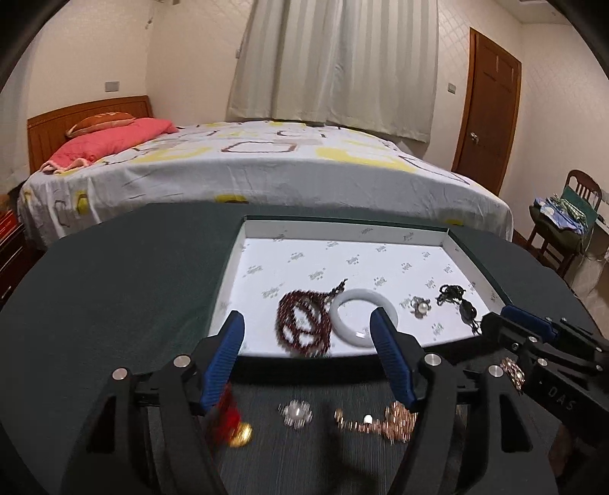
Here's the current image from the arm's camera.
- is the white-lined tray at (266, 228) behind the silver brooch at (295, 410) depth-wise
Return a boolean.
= true
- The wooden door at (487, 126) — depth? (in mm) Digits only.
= 1491
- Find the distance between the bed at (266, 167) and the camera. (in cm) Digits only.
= 48.9
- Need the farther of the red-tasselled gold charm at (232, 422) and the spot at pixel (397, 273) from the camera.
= spot at pixel (397, 273)
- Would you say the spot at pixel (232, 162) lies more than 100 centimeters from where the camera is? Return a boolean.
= false
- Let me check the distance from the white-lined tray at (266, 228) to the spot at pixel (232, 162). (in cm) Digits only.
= 26.8
